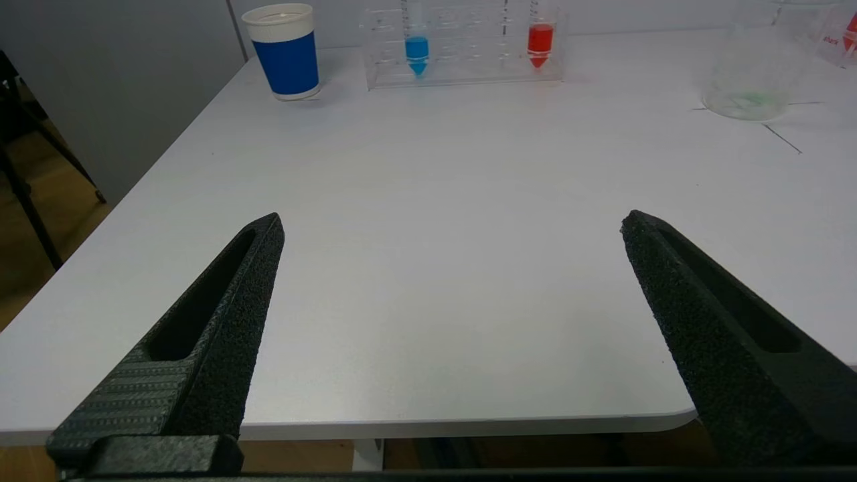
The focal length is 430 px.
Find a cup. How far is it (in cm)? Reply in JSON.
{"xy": [281, 29], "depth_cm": 46.8}
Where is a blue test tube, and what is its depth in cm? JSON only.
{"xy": [418, 35], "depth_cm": 56.2}
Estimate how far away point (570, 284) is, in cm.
28.4
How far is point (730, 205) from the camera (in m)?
0.330
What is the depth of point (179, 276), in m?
0.315
